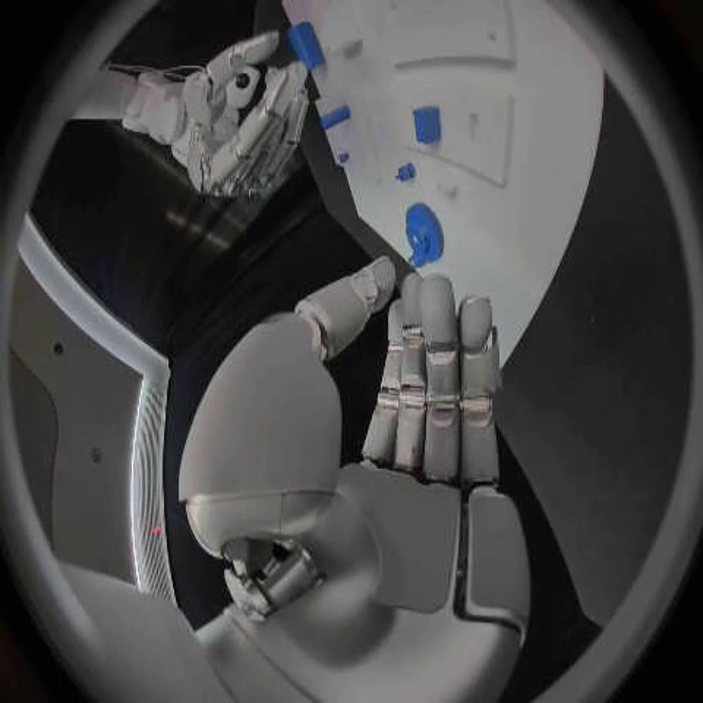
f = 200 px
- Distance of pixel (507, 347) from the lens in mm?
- The camera is separated from pixel (507, 347) by 174 mm.
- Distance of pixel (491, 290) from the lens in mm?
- The camera is separated from pixel (491, 290) by 164 mm.
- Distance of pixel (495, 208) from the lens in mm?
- The camera is separated from pixel (495, 208) by 112 mm.
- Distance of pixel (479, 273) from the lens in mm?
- The camera is separated from pixel (479, 273) by 169 mm.
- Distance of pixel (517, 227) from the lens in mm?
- The camera is separated from pixel (517, 227) by 102 mm.
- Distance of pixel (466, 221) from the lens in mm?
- The camera is separated from pixel (466, 221) by 150 mm.
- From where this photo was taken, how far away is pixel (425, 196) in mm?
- Seen from the camera, pixel (425, 196) lies at a depth of 187 mm.
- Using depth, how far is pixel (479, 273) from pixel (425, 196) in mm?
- The real-world distance between pixel (479, 273) and pixel (425, 196) is approximately 89 mm.
